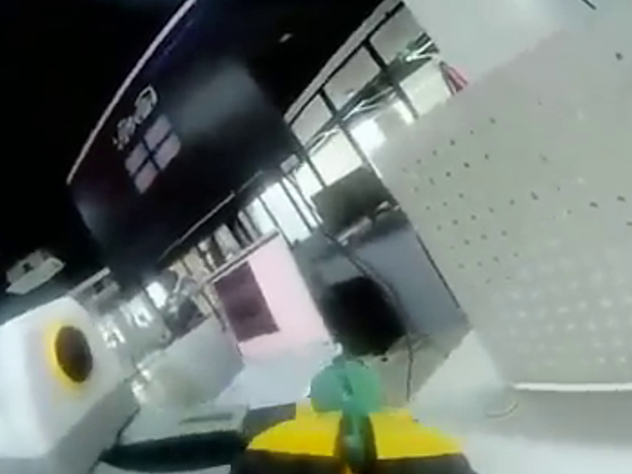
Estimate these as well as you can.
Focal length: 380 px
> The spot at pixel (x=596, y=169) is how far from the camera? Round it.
around 10 inches
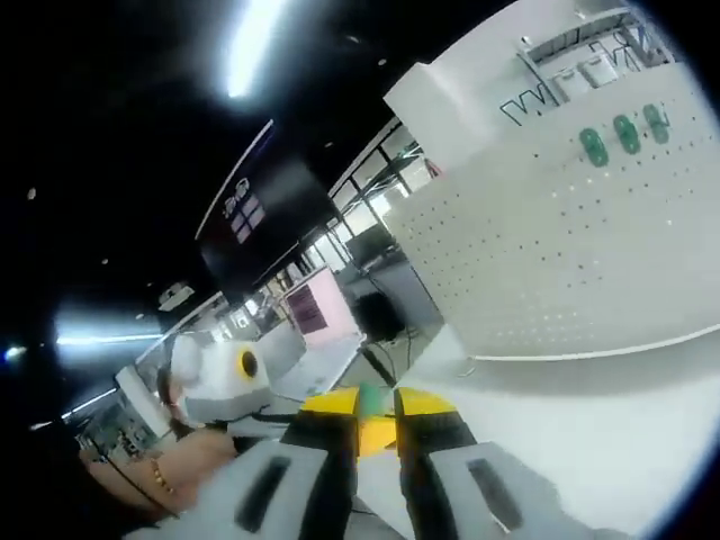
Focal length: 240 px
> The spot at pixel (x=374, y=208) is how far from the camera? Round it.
around 183 inches
